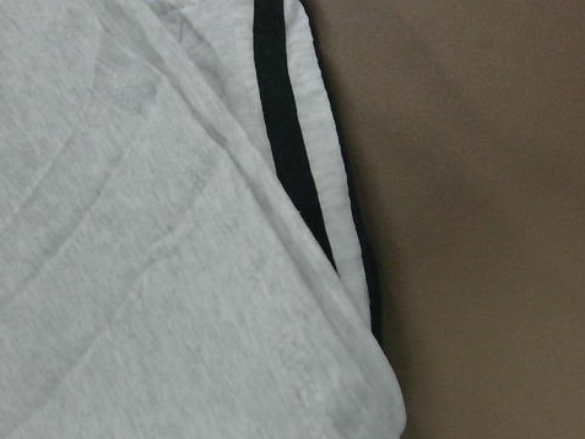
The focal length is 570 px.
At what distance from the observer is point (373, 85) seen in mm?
216

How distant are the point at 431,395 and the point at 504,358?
0.030 metres

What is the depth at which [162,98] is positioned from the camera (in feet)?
0.748

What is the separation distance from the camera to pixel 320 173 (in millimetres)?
217

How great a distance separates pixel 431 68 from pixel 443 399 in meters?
0.123

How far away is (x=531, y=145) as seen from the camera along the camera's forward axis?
0.675 feet

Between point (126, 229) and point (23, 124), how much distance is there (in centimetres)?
6.5

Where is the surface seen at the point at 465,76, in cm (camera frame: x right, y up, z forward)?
(6.3, 5.2, 21.0)

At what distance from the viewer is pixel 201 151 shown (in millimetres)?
225

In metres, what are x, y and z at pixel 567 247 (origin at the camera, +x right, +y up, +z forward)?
(0.098, -0.010, 0.203)

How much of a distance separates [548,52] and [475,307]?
9.6 cm

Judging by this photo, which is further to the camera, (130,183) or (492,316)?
(130,183)

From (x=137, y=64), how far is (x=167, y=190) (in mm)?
53

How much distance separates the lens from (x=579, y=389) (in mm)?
202

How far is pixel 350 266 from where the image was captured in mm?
214

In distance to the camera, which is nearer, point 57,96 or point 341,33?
point 341,33

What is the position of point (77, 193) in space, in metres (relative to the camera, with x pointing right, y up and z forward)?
(-0.090, 0.011, 0.236)

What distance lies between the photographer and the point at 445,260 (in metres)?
0.211

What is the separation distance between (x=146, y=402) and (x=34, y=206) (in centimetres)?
9.5

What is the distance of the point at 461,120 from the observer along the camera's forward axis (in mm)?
210
